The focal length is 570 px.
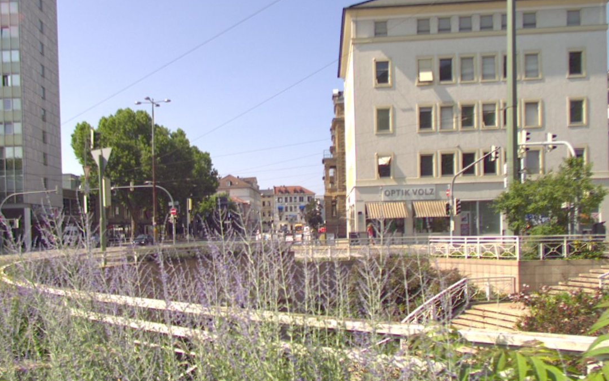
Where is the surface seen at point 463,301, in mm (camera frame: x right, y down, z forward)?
(5799, 4075, 21931)

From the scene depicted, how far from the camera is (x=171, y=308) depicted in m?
18.6

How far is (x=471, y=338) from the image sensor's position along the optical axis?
19.3 meters

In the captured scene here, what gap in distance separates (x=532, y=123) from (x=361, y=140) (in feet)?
43.4

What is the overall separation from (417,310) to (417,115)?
28603 mm

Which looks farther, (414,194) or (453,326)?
(414,194)

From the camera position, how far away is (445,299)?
2135cm

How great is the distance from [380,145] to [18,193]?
149ft

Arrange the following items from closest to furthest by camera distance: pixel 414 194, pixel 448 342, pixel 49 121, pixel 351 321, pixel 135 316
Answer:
pixel 135 316, pixel 448 342, pixel 351 321, pixel 414 194, pixel 49 121

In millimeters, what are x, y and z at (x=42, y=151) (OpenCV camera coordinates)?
(-33062, -4907, 67864)

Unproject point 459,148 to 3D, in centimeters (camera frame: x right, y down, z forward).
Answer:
(1192, -308, 4743)

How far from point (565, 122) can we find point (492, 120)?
524cm

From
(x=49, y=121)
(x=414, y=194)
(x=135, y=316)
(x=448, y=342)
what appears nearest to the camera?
(x=135, y=316)

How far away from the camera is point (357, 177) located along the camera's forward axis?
46.8 meters

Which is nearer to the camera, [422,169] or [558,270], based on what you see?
[558,270]

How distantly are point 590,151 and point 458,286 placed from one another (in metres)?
31.5

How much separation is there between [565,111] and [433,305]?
107ft

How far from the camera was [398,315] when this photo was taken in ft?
68.5

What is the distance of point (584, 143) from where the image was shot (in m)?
48.2

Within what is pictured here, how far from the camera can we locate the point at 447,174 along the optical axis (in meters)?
54.4

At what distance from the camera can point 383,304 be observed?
70.6ft

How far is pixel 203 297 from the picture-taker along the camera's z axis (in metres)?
20.2

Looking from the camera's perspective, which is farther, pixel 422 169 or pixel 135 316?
pixel 422 169
